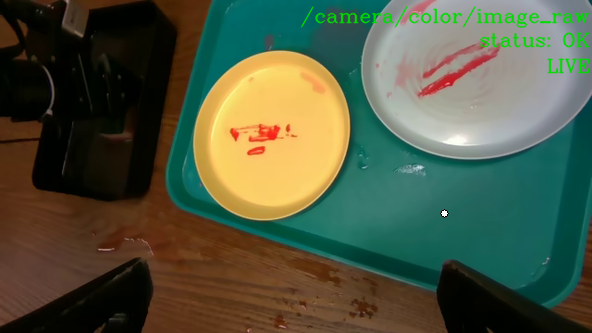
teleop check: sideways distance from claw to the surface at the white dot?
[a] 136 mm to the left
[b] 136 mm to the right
b
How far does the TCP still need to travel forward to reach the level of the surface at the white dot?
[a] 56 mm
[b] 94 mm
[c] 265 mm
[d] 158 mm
d
